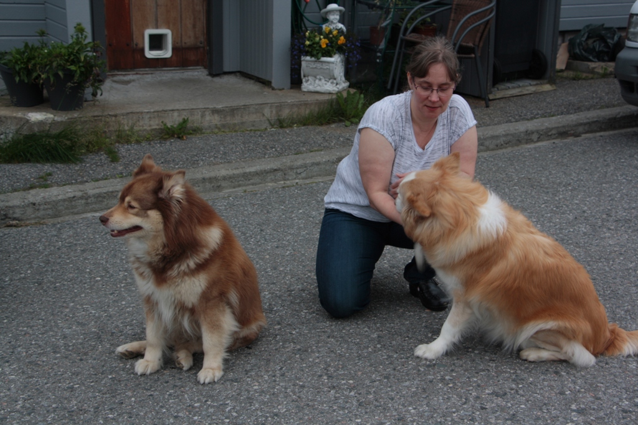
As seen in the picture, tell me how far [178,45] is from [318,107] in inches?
83.9

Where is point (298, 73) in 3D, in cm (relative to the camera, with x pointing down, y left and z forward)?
(-182, 26, 814)

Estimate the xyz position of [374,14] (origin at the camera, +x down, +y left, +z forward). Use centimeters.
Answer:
(-281, -79, 886)

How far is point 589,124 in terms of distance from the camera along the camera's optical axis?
7668 mm

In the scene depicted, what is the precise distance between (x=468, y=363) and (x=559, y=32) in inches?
335

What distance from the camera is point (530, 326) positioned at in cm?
312

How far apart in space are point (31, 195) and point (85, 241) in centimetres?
76

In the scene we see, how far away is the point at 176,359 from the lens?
128 inches

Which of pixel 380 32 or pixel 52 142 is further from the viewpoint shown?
pixel 380 32

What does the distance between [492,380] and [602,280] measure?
1550 mm

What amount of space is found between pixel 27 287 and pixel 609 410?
3.47 metres

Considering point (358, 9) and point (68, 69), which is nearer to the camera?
point (68, 69)

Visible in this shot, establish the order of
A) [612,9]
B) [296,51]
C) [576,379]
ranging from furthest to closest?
[612,9], [296,51], [576,379]

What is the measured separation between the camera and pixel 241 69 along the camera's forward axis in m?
8.45

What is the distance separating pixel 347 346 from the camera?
3.46 meters

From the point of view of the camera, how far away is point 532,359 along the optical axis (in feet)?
10.6

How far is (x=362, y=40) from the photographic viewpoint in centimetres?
888

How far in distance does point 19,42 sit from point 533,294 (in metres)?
6.74

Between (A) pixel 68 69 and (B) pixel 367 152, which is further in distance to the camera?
(A) pixel 68 69

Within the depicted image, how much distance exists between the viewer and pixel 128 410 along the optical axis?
288 cm

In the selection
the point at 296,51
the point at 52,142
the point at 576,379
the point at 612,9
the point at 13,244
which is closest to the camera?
the point at 576,379

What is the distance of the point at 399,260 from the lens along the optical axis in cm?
463

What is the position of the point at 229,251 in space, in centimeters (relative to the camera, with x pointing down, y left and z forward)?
(20, 45, 317)
